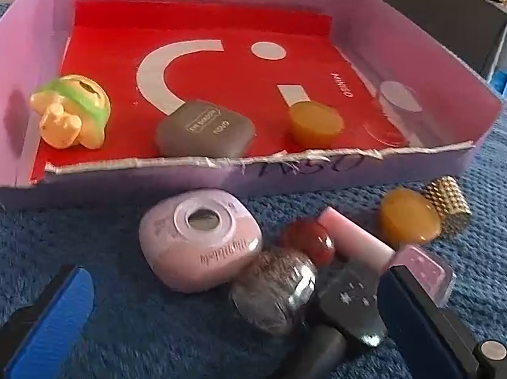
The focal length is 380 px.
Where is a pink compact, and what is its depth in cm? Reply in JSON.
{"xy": [199, 239], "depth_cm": 15.1}
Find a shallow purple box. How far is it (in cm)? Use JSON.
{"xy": [426, 89], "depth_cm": 29.0}
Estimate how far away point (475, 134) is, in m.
0.24
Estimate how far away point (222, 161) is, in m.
0.16
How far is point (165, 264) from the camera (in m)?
0.15
